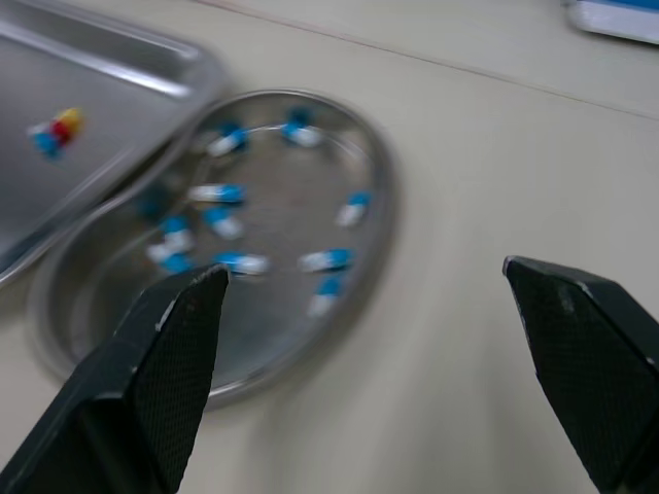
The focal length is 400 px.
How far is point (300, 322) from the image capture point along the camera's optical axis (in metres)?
0.162

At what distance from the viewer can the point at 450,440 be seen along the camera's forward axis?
0.131m

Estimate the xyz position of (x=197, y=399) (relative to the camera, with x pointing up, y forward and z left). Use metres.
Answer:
(-0.030, 0.078, 0.026)

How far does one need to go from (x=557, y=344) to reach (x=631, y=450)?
0.021m

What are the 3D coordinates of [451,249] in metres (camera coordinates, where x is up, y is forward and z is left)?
(-0.001, 0.179, -0.054)

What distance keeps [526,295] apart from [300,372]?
0.283 feet

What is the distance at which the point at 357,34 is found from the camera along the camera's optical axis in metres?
0.295

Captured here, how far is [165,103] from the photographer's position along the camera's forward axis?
0.250 meters

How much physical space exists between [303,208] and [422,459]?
0.122 metres

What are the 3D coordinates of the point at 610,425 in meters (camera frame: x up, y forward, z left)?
(-0.029, 0.065, -0.046)

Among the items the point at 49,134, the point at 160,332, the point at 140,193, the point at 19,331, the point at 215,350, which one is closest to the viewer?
the point at 160,332

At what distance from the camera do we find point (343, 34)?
29.5 cm

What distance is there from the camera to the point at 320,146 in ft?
0.726

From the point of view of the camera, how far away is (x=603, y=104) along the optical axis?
248 millimetres

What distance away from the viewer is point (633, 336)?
0.061 metres

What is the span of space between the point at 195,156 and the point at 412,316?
0.444 feet

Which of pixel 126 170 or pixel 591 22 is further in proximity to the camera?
pixel 591 22

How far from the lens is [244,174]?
0.213 metres

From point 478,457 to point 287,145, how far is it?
0.174 meters

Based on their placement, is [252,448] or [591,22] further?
[591,22]

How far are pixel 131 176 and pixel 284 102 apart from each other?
91mm

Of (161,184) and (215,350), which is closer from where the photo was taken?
(215,350)

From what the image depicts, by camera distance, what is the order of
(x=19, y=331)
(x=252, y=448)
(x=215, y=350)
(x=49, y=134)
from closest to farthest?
(x=215, y=350) → (x=252, y=448) → (x=19, y=331) → (x=49, y=134)
